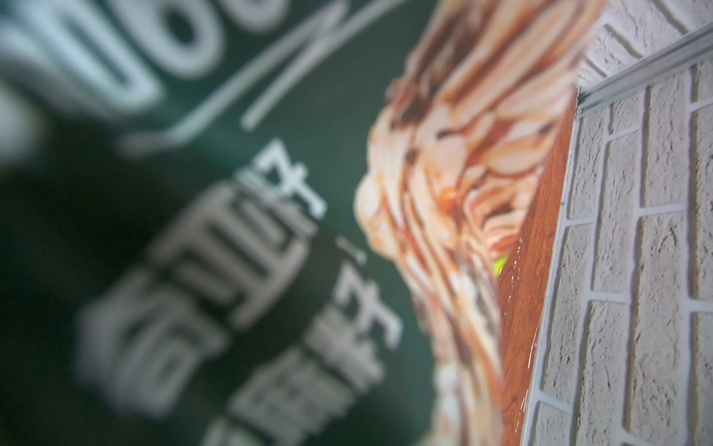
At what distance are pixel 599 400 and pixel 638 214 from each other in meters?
0.227

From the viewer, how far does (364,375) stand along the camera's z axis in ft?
0.174

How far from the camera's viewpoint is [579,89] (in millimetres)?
465

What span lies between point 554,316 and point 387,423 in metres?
0.424

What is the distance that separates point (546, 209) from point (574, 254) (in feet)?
0.244

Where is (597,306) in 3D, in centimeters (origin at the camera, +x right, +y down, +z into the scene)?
(33.0, 10.6, 32.4)

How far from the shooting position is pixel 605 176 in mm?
386

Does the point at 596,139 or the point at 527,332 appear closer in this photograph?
the point at 527,332

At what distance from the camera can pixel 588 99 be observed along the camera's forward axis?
17.80 inches

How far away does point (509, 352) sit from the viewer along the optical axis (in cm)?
33.8

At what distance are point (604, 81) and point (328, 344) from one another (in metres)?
0.645

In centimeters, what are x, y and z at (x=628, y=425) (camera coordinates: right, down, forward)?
(29.8, 20.0, 26.1)

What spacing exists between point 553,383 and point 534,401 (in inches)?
1.35

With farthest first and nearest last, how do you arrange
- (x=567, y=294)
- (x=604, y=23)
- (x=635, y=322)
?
(x=604, y=23)
(x=567, y=294)
(x=635, y=322)

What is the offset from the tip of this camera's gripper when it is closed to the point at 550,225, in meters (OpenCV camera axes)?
(0.337, -0.042, 0.310)

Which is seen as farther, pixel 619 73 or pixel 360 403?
pixel 619 73

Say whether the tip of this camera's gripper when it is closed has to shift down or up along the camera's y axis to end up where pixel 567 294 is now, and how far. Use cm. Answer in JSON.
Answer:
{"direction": "down", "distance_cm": 5.0}

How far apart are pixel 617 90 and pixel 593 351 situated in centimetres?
39.4

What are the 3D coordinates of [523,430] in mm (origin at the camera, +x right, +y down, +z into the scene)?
(235, 257, 325)

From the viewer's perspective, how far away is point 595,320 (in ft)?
1.051

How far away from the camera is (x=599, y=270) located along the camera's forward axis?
0.340 m

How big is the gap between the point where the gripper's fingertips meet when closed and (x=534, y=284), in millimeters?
399

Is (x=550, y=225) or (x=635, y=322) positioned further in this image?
(x=550, y=225)

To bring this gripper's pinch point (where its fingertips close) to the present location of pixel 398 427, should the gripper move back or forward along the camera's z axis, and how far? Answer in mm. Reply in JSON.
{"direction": "back", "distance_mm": 35}

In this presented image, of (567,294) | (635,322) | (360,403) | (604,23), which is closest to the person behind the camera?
(360,403)

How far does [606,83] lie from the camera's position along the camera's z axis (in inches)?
16.87

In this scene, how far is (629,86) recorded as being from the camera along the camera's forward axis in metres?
0.401
